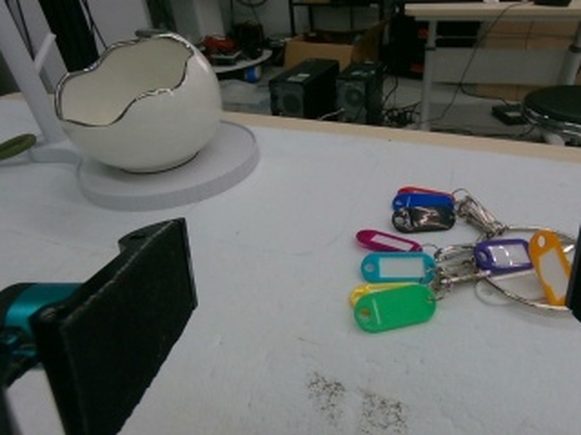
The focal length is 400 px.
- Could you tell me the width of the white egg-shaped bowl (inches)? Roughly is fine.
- 5 inches
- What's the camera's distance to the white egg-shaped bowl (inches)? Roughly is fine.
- 11 inches
